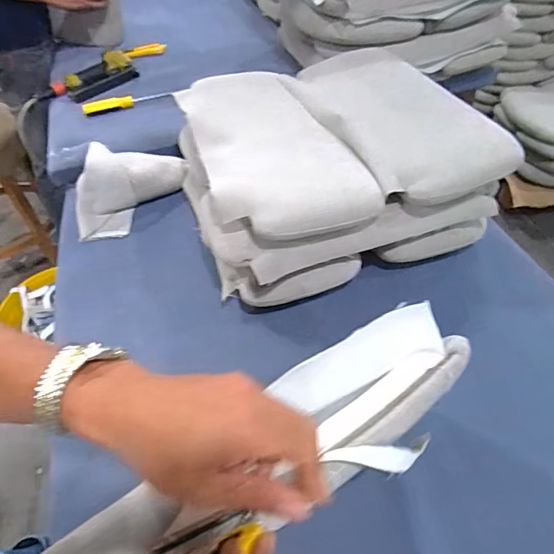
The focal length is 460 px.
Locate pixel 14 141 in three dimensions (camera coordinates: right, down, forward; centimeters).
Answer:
(-81.4, -42.2, 142.0)

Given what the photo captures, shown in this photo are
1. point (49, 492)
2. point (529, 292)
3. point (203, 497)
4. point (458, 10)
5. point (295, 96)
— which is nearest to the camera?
point (203, 497)

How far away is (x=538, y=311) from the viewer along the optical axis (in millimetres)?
667

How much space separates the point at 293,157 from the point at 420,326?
352 mm

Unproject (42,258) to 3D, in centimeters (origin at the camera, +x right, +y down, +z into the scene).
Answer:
(-100.1, -8.0, 195.0)

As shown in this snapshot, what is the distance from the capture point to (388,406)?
38.4cm

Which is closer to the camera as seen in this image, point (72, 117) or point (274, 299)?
point (274, 299)

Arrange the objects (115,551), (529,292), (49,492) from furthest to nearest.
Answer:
1. (529,292)
2. (49,492)
3. (115,551)

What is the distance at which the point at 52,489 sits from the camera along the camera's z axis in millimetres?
556

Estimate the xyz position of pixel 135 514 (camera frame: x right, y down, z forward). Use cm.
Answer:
(-9.7, 16.3, 31.3)

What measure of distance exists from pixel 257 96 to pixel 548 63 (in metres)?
1.672

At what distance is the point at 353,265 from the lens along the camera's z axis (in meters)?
0.685

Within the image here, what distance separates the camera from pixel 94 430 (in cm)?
26.3

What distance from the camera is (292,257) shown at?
24.42 inches

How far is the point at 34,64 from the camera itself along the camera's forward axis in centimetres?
127.5

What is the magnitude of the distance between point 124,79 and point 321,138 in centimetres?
76.2

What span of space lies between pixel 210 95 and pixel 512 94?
61.49 inches

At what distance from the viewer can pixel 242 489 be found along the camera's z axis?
0.851 feet

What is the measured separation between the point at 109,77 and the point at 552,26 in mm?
1667

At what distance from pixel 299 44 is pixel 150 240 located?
0.651m

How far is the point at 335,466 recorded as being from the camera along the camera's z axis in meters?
0.361

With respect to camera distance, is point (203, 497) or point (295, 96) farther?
point (295, 96)

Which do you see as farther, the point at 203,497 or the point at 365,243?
the point at 365,243
